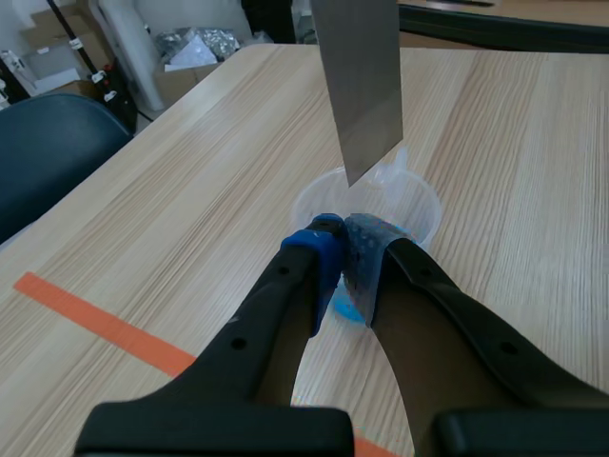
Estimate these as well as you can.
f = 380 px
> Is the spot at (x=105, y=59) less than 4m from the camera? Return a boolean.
true
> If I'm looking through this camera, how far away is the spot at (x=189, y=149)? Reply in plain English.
0.49m or so.
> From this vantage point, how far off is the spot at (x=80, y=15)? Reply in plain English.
Roughly 1.99m from the viewpoint.
